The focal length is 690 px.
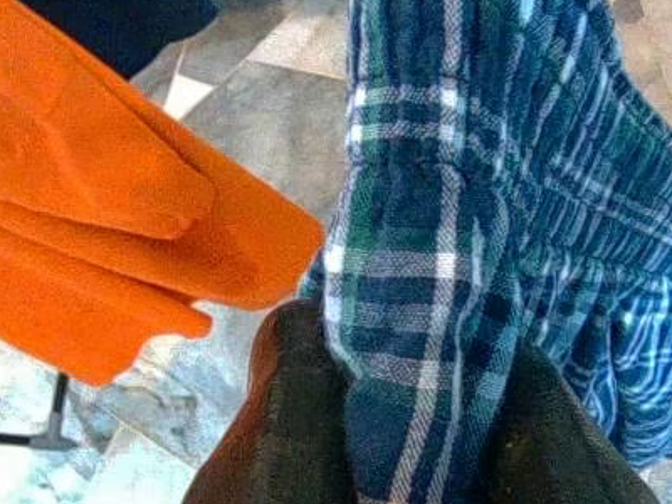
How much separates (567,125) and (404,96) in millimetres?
41

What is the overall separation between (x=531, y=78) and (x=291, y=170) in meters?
0.944

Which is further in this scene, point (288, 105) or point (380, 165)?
point (288, 105)

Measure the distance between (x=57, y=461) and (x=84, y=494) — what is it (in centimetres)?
7.9

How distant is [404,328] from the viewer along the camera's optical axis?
65 mm

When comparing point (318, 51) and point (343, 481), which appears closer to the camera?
point (343, 481)

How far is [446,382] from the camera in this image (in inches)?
2.49

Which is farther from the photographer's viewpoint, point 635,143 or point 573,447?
point 635,143

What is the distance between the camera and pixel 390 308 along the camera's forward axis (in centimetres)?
6.5

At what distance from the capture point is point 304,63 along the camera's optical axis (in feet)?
3.542

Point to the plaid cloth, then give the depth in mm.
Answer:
(419, 316), 64 mm

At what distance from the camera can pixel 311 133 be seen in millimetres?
1025

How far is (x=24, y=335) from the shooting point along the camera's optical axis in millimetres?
595

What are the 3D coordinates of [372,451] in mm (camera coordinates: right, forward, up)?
(3, 63, -19)

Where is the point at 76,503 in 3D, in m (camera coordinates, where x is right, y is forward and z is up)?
(-0.388, 1.003, -0.376)

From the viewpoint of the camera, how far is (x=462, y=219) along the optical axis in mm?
68

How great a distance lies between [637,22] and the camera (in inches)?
34.15
